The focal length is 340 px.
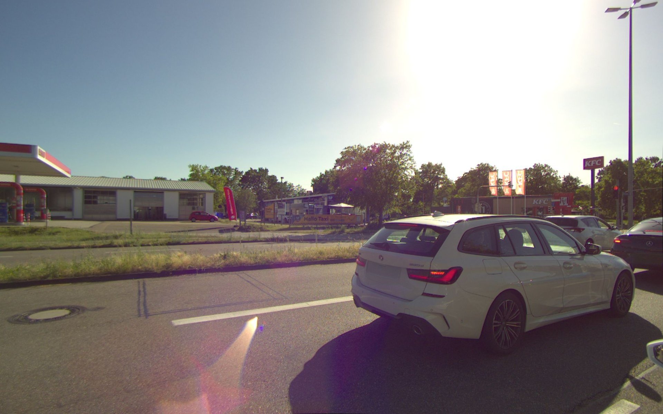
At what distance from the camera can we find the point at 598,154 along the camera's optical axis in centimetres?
7790

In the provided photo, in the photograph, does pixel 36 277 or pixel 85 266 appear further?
pixel 85 266

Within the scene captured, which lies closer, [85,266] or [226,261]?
[85,266]

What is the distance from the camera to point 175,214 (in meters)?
52.4

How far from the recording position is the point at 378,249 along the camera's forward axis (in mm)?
3851

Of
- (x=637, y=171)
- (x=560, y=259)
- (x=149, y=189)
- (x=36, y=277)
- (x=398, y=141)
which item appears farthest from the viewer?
(x=637, y=171)

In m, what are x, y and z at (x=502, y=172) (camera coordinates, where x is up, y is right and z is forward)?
(5.97, 28.23, 56.80)

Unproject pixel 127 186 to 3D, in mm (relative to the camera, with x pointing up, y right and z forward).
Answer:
(3143, -29914, 49207)

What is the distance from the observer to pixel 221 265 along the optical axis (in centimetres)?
831

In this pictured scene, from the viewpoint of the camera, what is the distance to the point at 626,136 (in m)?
21.8

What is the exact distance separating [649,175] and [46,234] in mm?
90980

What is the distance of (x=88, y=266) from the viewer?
7.15 meters

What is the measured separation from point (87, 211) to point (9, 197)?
12996 mm

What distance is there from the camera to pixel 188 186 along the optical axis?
53.0m

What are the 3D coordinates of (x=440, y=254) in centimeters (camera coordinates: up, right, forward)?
(-43, 106, 340)

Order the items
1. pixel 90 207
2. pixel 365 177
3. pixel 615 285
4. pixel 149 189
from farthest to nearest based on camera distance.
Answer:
pixel 149 189 > pixel 90 207 > pixel 365 177 > pixel 615 285

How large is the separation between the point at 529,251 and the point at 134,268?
7705 millimetres

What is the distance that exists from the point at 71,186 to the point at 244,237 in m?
38.7

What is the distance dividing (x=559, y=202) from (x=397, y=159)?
50.4m

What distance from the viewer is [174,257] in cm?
813

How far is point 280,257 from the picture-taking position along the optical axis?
929cm

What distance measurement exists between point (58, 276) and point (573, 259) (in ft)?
28.9

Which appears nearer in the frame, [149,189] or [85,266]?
[85,266]
